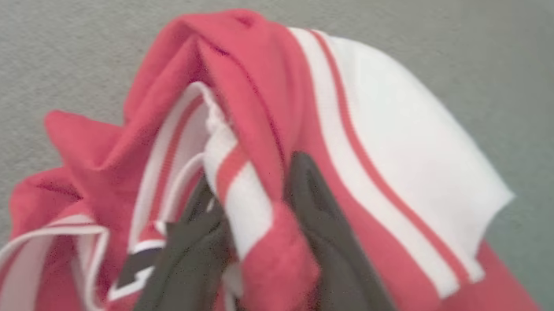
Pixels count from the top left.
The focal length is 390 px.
Depth reading at the spot at pixel <463, 167>? (Unit: meters) Just the number. 0.107
The spot at pixel <252, 133> nearer to the lens than the spot at pixel <337, 68>? Yes or no? Yes
Taking 0.1 metres as the threshold, is the spot at pixel <217, 224> beyond it from the camera? Yes or no? No
